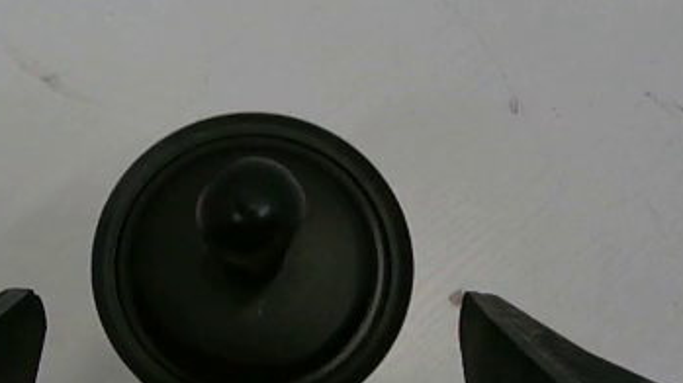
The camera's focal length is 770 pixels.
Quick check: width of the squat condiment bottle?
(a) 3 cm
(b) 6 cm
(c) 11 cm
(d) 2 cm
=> (b) 6 cm
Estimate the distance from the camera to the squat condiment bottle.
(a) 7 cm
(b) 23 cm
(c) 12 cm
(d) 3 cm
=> (c) 12 cm
